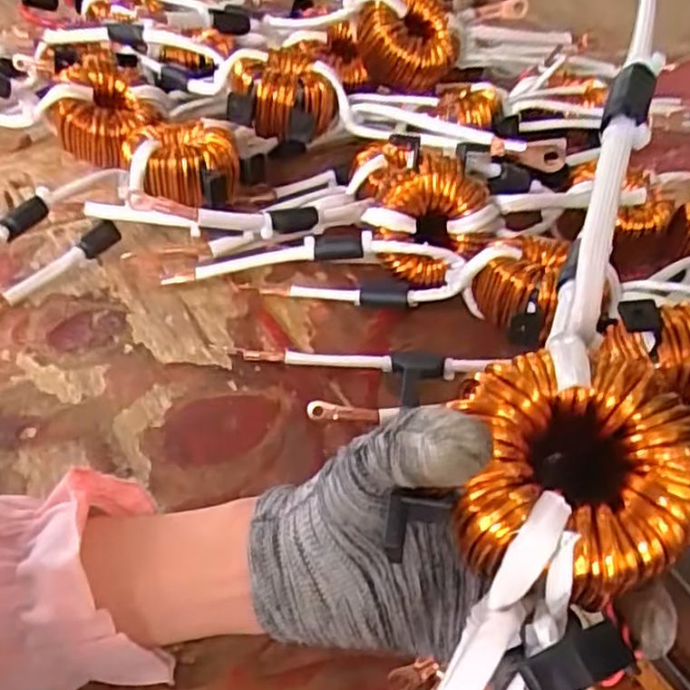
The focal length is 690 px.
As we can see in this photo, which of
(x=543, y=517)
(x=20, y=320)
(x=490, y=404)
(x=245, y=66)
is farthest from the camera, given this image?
(x=245, y=66)

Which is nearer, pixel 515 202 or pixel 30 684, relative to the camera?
pixel 30 684

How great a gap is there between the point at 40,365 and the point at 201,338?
0.311 feet

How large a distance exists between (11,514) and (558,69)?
1.709 ft

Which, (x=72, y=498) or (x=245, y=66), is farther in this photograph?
(x=245, y=66)

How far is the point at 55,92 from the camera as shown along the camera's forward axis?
52.5cm

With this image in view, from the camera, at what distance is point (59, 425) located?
0.375 meters

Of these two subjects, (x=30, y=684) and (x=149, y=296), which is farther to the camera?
(x=149, y=296)

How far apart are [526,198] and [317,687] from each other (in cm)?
32.2

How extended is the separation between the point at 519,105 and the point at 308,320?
0.263 metres

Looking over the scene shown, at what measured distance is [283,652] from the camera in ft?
0.958

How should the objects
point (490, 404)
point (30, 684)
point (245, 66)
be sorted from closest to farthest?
point (490, 404) → point (30, 684) → point (245, 66)

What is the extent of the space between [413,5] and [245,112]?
0.150m

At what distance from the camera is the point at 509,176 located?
0.478m

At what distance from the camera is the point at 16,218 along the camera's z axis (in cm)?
42.1

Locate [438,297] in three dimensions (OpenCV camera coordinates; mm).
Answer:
(59, -28, 445)

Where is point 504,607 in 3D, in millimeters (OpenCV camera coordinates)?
(46, 76, 193)

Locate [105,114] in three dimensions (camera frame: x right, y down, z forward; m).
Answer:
(-0.171, -0.161, 0.516)

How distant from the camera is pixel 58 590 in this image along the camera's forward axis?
9.07 inches

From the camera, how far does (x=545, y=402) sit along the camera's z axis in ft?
0.698

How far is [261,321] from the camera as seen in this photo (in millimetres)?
443

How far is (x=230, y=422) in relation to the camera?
1.262 feet

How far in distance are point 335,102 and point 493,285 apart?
19.1cm
